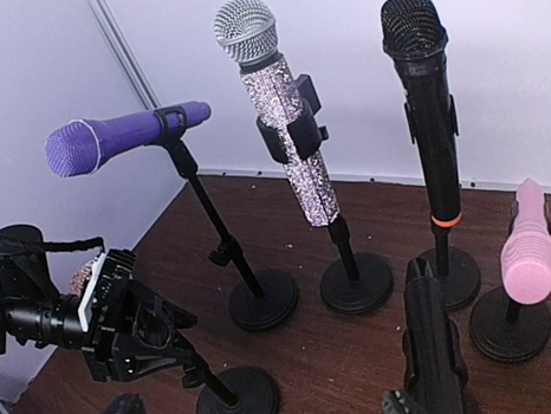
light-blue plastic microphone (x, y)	not found
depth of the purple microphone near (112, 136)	33 cm
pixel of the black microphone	(428, 350)
